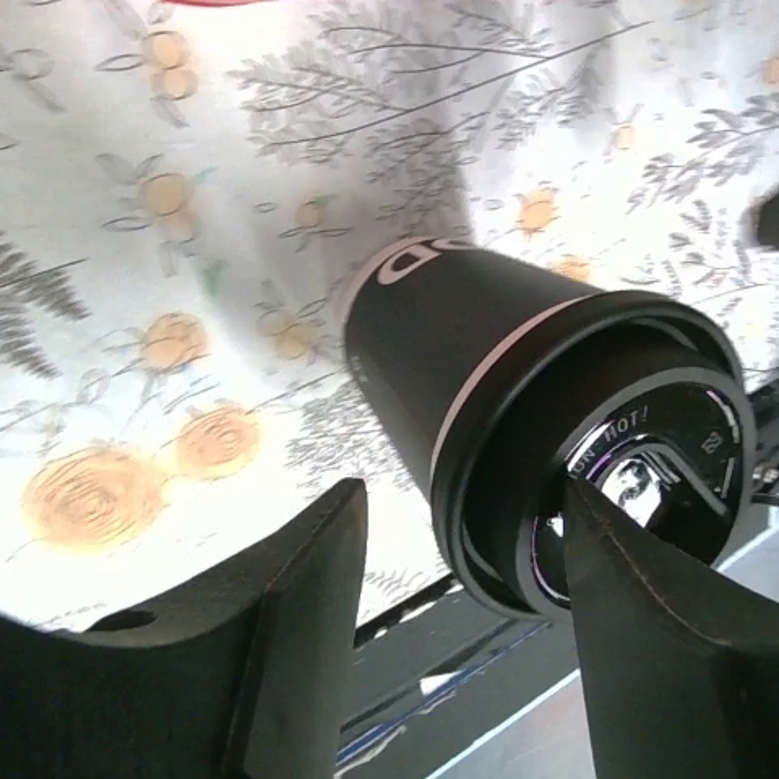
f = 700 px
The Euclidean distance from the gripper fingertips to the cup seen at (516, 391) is 1in.
